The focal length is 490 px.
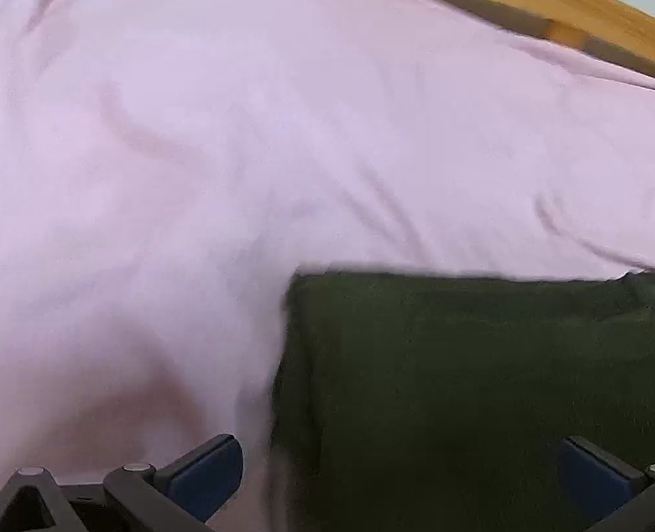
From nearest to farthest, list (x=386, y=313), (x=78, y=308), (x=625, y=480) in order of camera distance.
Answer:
(x=625, y=480) < (x=78, y=308) < (x=386, y=313)

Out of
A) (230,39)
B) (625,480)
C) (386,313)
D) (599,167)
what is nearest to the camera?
(625,480)

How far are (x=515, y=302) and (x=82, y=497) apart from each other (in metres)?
0.23

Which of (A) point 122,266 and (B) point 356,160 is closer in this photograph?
(A) point 122,266

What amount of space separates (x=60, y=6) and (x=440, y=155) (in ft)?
1.03

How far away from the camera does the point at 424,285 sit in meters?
0.26

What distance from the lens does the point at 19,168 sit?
0.20m

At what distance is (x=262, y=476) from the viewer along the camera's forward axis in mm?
193

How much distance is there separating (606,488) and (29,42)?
13.24 inches

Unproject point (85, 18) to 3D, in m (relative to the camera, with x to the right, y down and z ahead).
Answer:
(-0.161, -0.161, 0.258)

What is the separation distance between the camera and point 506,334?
24.3 centimetres

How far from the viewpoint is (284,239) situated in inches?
10.65

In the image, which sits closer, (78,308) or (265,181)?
(78,308)

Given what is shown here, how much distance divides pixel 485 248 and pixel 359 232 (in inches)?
4.09

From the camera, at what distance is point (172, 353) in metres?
0.19

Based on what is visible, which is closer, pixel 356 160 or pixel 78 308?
pixel 78 308

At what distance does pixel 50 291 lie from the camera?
17.4 centimetres

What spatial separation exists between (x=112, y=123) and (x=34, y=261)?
0.09 m

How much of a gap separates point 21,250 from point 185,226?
0.08m

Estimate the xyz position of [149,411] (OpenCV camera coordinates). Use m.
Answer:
(-0.070, 0.053, 0.174)

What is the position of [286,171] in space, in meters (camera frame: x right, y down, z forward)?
(-0.025, -0.057, 0.291)

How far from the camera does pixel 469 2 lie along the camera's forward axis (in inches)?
18.71

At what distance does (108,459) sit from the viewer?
6.19 inches
